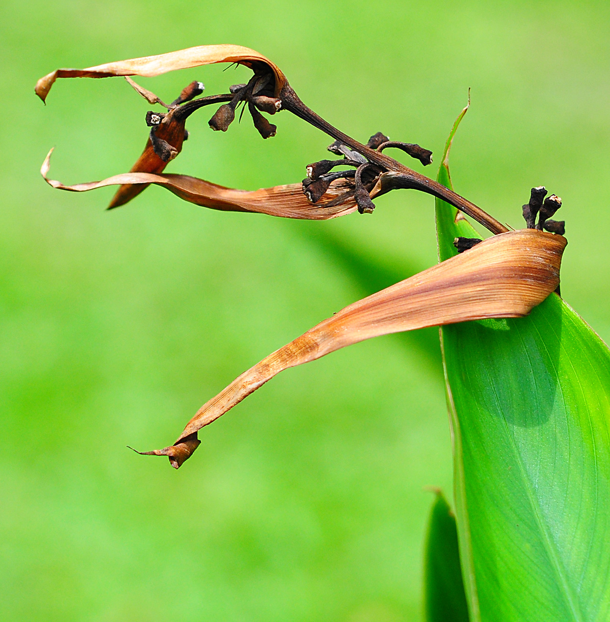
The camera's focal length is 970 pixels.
Prompt: How far back from the lens is the withered flower bud seen at [409, 150]? (in m) Tell me briefly.
Response: Somewhere near 0.300 m.

Prompt: how long is the dried leaf sheath seen at [408, 307] actually, not in the image
(in m) Tell me briefly.
Response: I'd put the dried leaf sheath seen at [408, 307] at 0.128 m.

